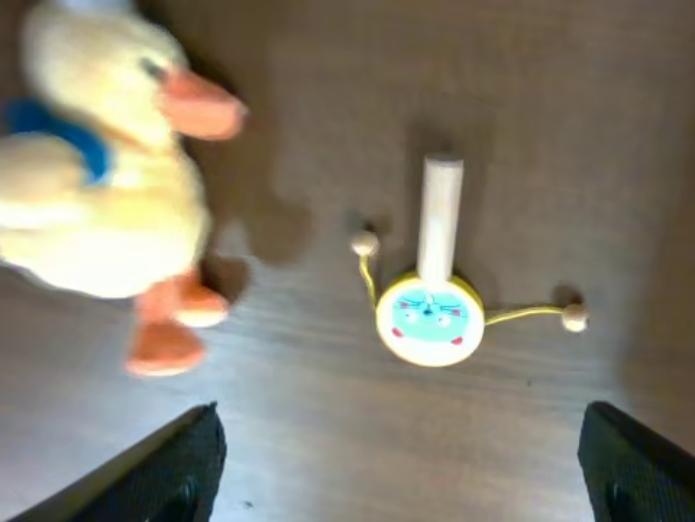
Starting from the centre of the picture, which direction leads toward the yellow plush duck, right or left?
Left

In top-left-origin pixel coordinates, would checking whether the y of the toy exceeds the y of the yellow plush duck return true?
Yes

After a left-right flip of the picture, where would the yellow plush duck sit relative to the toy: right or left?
Right

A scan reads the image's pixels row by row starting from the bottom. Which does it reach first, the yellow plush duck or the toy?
The toy

